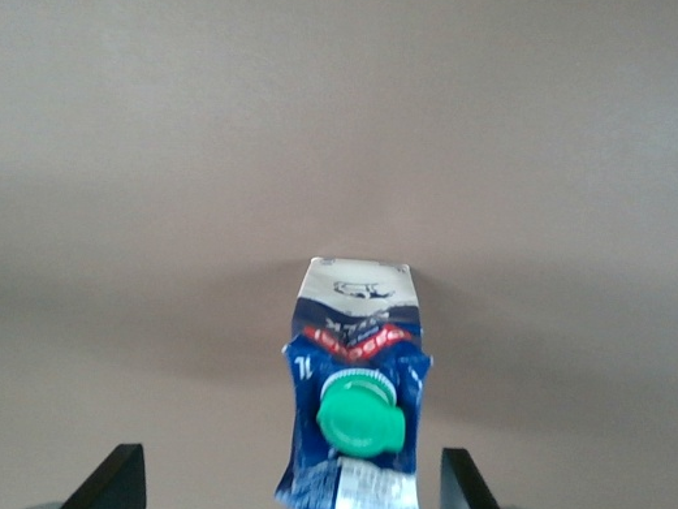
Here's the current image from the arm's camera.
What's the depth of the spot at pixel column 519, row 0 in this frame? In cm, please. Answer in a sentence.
Along the camera's viewing axis, the spot at pixel column 519, row 0 is 34.4 centimeters out.
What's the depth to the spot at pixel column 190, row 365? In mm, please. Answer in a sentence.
The spot at pixel column 190, row 365 is at a depth of 413 millimeters.
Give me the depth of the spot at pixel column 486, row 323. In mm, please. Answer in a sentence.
The camera is separated from the spot at pixel column 486, row 323 by 388 millimeters.
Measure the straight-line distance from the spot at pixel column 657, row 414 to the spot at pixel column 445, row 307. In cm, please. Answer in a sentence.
A string stretched from the spot at pixel column 657, row 414 to the spot at pixel column 445, row 307 would measure 19.0 centimeters.
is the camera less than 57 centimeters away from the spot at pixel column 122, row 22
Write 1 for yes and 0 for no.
1
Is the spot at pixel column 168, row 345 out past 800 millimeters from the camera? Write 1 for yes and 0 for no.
0
